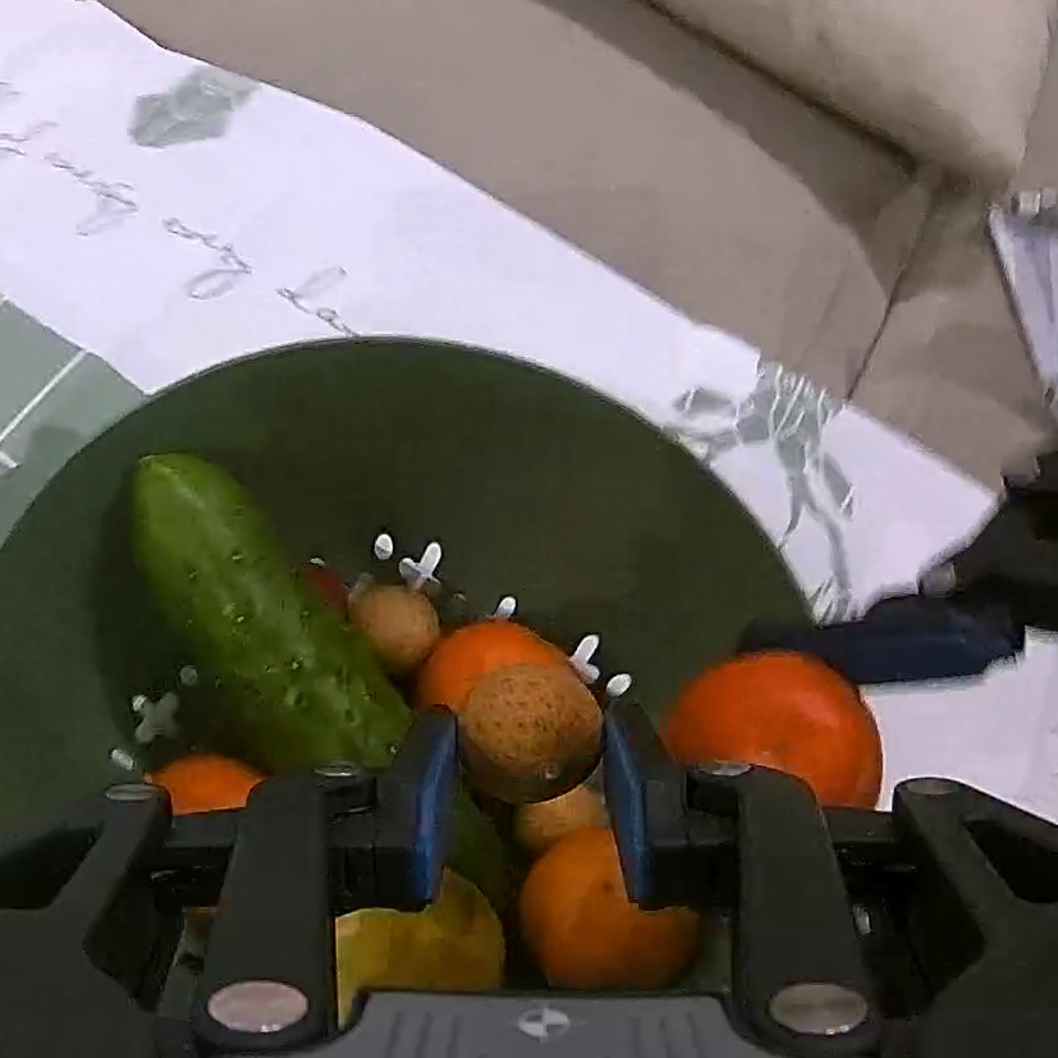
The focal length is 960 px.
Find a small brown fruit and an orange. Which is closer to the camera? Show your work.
Small brown fruit: at (532, 719), depth ≈ 23.4 cm
Orange: at (788, 713), depth ≈ 15.4 cm
Comparison: 15.4 < 23.4
Closer to the camera: orange
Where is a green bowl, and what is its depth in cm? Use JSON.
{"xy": [553, 499], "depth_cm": 25.7}
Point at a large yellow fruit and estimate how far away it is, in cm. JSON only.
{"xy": [454, 944], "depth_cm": 16.8}
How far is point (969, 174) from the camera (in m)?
0.401
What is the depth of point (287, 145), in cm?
36.4
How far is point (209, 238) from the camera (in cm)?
33.3
